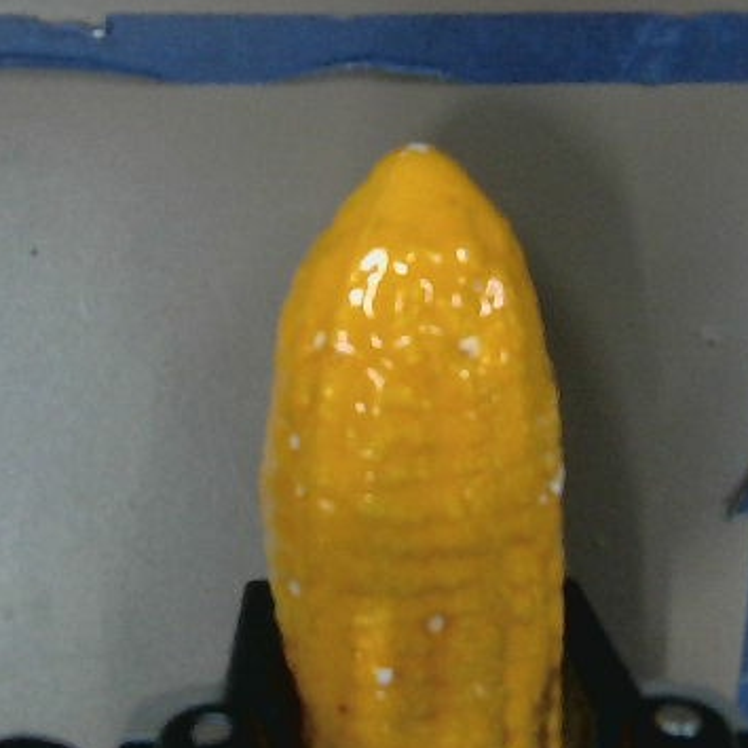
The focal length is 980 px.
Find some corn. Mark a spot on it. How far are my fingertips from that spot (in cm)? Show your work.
Where the fingertips would meet: pixel (412, 645), depth ≈ 16.0 cm
Corn: pixel (410, 484), depth ≈ 12.2 cm
Ahead = object depth - fingertip depth = 12.2 - 16.0 = -3.8 cm
Right of the fingertips ≈ -0.3 cm
Down from the fingertips ≈ -3.4 cm
Total distance = √(ahead² + right² + down²) = √((-3.8)² + (-0.3)² + (-3.4)²) = 5.1 cm
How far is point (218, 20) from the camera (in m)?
0.14
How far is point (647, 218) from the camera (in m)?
0.14
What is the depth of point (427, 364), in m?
0.12
